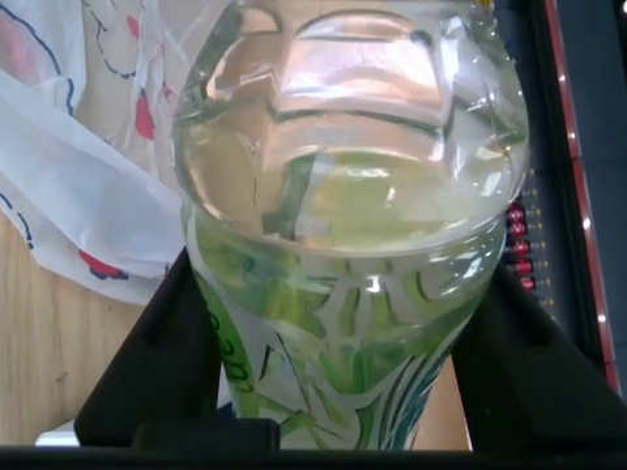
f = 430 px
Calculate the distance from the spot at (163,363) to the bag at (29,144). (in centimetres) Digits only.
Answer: 10.7
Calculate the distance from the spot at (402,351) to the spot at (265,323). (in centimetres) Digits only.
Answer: 2.6
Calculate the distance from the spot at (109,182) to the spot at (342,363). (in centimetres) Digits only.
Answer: 13.0
